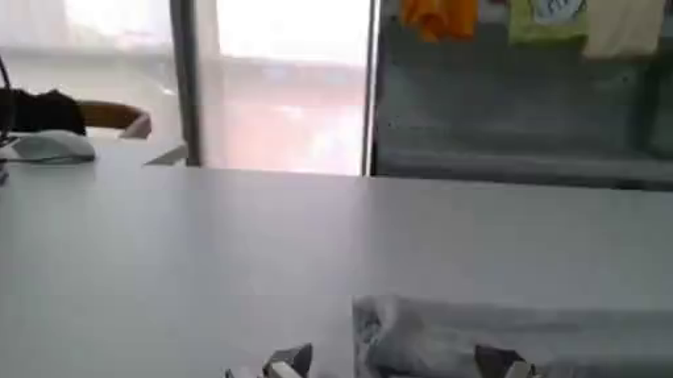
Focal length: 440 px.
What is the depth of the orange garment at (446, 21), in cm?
102.9
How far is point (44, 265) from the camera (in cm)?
34.4
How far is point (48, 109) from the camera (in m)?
1.458
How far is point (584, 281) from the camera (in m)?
0.358
